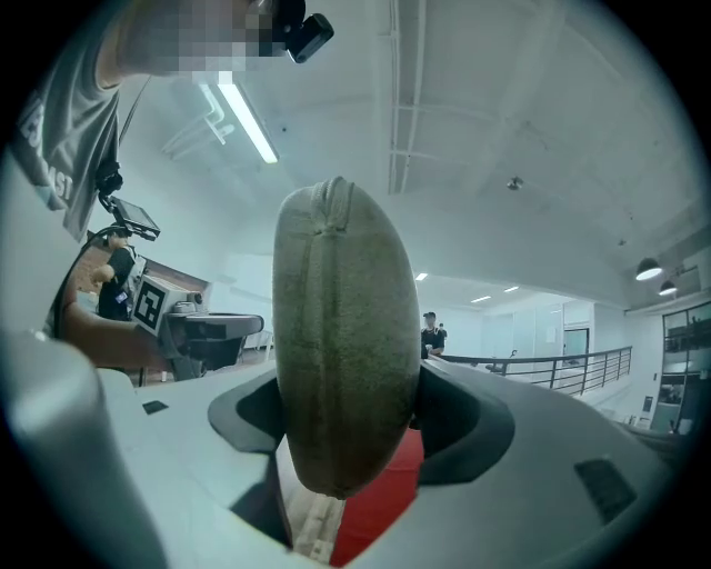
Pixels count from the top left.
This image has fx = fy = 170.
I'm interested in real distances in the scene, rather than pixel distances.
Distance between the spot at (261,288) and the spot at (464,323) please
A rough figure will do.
Approximately 7.66 metres.
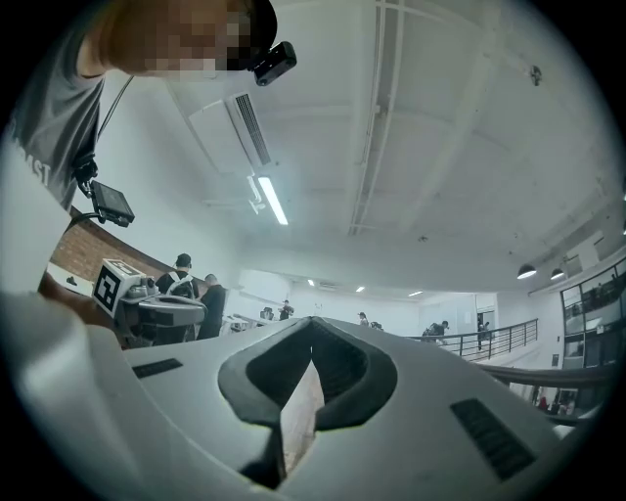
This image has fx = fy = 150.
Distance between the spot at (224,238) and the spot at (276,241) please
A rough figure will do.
Approximately 1.44 metres.
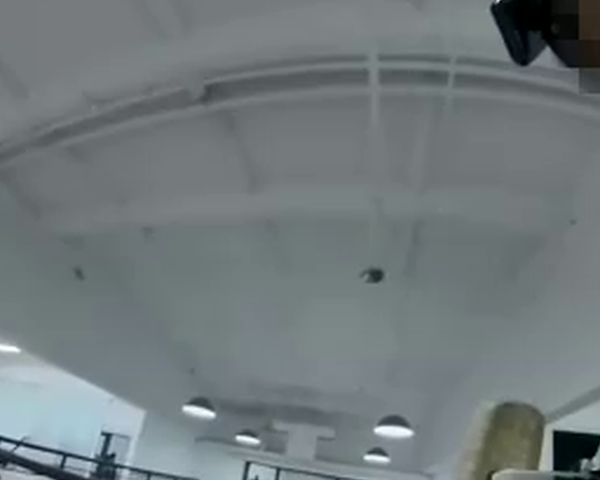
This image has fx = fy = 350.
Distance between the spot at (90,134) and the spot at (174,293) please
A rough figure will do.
Approximately 3.13 metres.
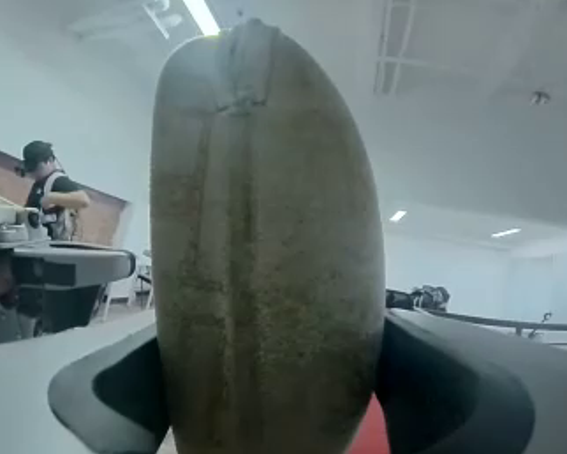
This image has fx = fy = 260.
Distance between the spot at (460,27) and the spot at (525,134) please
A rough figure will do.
Approximately 1.71 metres.
